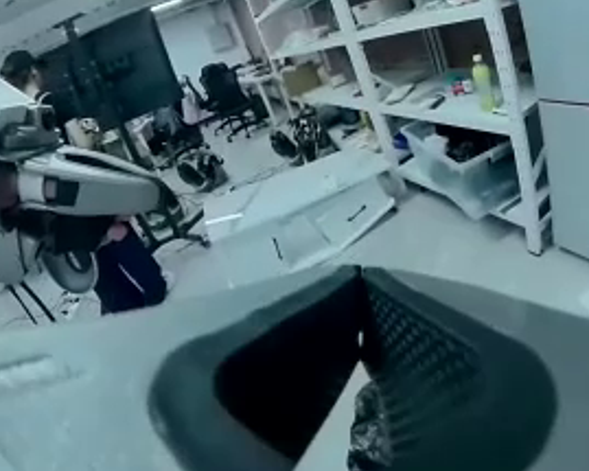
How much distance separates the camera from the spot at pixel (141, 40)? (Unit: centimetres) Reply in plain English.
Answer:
Along the camera's viewing axis, the spot at pixel (141, 40) is 202 cm out.
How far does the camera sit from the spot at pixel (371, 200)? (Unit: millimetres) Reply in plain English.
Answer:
The z-distance from the camera to the spot at pixel (371, 200) is 1801 mm.
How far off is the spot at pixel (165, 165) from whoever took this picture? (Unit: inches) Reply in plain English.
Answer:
The distance between the lens and the spot at pixel (165, 165) is 197 in.
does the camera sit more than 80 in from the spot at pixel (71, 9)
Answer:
yes
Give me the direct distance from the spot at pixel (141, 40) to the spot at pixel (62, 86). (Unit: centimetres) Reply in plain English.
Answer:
distance from the spot at pixel (141, 40) to the spot at pixel (62, 86) is roughly 68 cm
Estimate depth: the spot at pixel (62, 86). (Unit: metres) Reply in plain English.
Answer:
From the viewpoint of this photo, the spot at pixel (62, 86) is 2.06 m away.
